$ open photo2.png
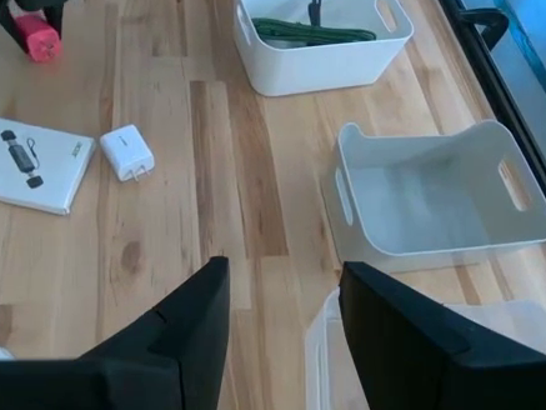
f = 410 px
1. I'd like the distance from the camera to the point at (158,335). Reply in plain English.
It's 0.064 m away.
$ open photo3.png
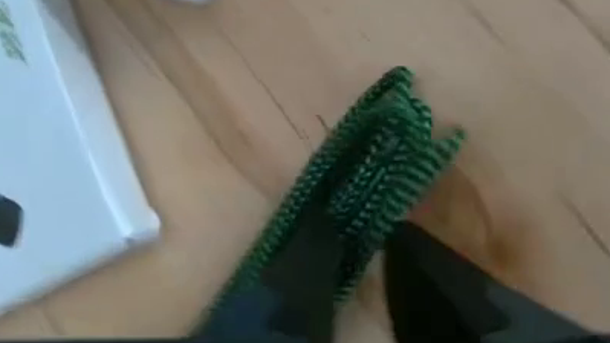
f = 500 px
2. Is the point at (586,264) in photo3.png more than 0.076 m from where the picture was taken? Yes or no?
yes
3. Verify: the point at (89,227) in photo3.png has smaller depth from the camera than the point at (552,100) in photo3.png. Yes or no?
no
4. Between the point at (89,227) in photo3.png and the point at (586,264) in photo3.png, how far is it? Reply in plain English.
Close to 0.116 m.
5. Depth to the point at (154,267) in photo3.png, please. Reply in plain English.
0.139 m.
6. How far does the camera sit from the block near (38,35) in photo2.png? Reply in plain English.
About 0.406 m.
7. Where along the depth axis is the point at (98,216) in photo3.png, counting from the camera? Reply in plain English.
That's 0.127 m.
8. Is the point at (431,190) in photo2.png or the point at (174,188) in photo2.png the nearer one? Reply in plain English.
The point at (174,188) in photo2.png is the nearer one.
